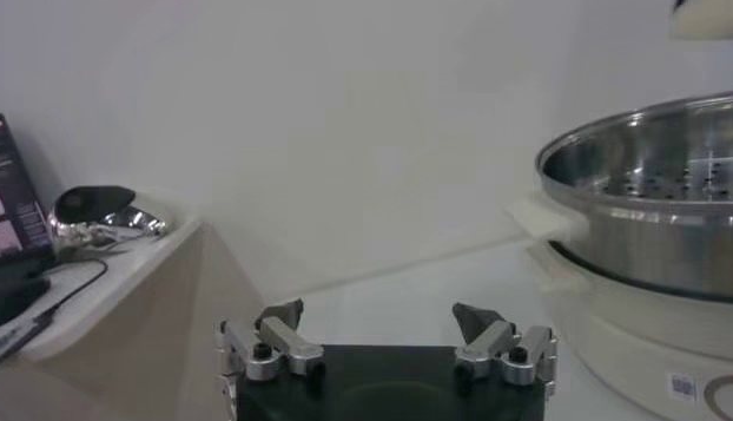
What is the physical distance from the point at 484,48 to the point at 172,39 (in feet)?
1.568

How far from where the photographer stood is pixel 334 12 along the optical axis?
0.573 meters

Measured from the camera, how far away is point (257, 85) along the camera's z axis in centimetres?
61.5

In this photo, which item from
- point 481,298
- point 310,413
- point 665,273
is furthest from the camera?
point 481,298

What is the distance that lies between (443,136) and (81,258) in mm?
619

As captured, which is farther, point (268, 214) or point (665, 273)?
point (268, 214)

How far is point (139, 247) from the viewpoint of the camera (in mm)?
606

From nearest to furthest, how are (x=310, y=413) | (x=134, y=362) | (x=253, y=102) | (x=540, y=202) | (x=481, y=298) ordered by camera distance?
(x=310, y=413), (x=540, y=202), (x=481, y=298), (x=253, y=102), (x=134, y=362)

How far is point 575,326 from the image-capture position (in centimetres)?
40.2

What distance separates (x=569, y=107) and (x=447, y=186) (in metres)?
0.225

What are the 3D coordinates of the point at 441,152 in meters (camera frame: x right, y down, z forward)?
(0.124, -0.095, 0.643)

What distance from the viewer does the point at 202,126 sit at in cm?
64.1

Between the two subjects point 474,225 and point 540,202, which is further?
point 474,225

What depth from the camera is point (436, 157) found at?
2.117 feet

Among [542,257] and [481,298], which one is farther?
[481,298]

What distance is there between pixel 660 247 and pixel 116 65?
0.741m

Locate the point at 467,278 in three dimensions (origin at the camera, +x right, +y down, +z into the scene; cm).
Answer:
(16.2, 11.0, 62.4)

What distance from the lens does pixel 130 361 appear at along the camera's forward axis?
32.02 inches

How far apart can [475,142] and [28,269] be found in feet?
2.497

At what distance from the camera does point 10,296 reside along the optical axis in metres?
0.492

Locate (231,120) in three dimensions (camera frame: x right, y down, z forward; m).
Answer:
(-0.222, -0.147, 0.636)

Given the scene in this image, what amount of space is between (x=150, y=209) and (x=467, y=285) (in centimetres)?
53.7

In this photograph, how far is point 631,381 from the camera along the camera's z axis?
13.64 inches
